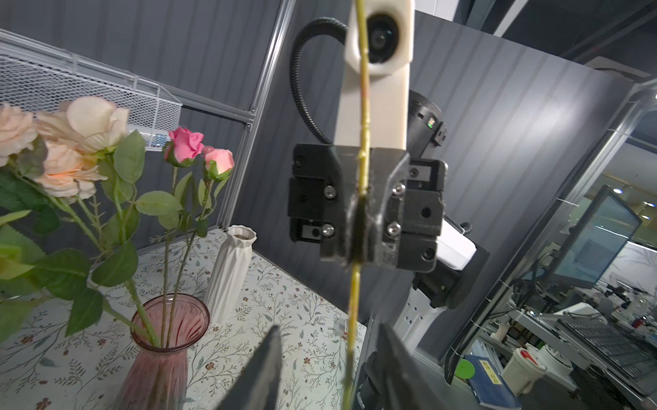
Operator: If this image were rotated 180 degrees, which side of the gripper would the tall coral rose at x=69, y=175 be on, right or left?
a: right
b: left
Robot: a
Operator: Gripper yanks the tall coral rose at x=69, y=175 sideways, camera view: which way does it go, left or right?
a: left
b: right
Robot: b
